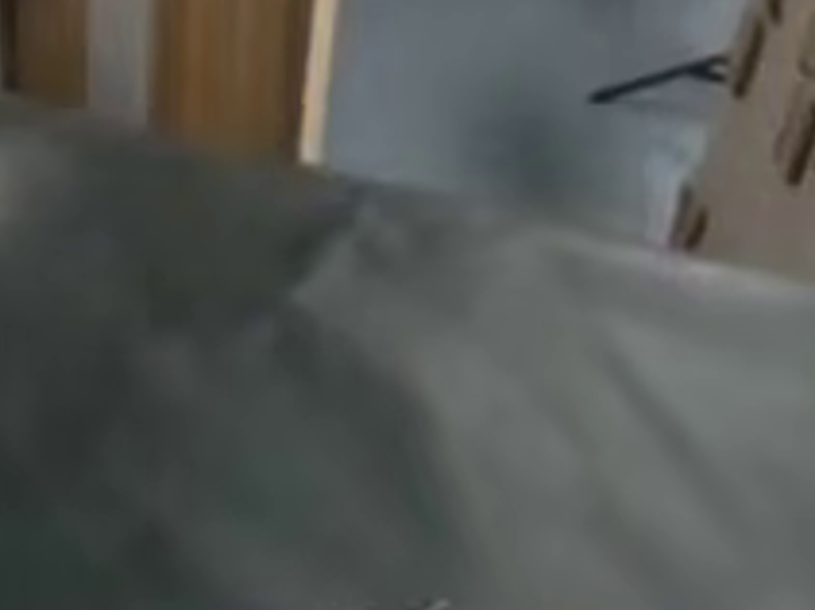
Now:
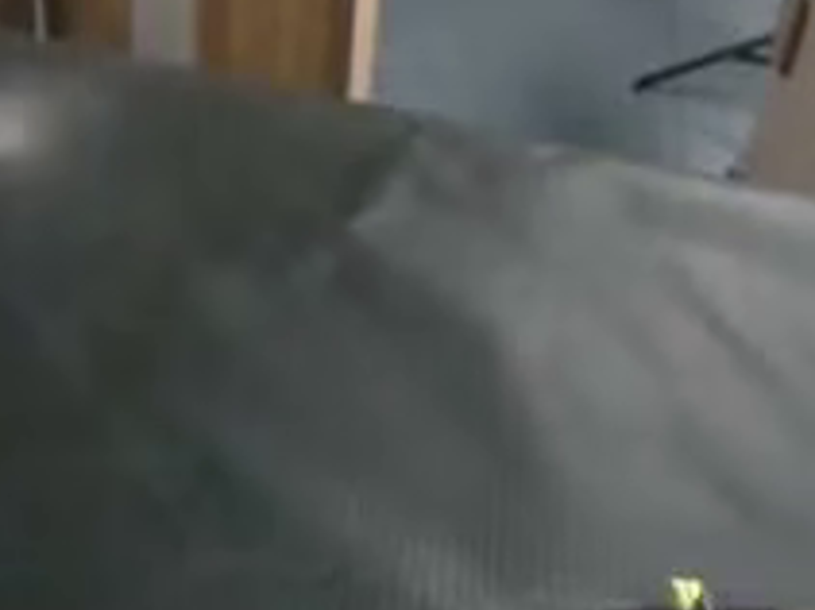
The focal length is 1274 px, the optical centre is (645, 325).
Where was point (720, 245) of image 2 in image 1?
[649, 317]
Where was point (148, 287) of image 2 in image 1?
[94, 355]
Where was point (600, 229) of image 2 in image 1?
[535, 300]
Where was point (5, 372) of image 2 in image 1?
out of view
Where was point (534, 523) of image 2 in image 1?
[457, 599]
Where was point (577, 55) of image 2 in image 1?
[535, 67]
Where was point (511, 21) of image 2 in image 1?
[471, 29]
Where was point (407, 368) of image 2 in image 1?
[342, 441]
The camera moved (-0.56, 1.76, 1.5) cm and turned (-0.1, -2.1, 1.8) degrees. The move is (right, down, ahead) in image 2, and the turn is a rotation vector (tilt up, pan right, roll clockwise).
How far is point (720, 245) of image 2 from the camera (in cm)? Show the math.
Same point in image 1: (649, 317)
Lens distortion: small
Corrected for the turn = (649, 317) rotated by (0.1, 2.1, -1.8) degrees = (695, 314)
Disparity in y = 314 - 245 = 69 px
Pixels from centre = 314 - 325 = -11 px
Depth = (focal length × move down - pixels from centre × move ahead) / disparity = (1274 × 1.76 - (-11) × 1.5) / 69 = (2242.24 - (-16.5)) / 69 = 2258.74 / 69 = 32.7 cm
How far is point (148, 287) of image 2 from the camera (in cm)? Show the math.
Same point in image 1: (94, 355)
Lens distortion: small
Corrected for the turn = (94, 355) rotated by (0.1, 2.1, -1.8) degrees = (150, 369)
Disparity in y = 369 - 287 = 82 px
Pixels from centre = 369 - 325 = 44 px
Depth = (focal length × move down - pixels from centre × move ahead) / disparity = (1274 × 1.76 - 44 × 1.5) / 82 = (2242.24 - 66) / 82 = 2176.24 / 82 = 26.5 cm
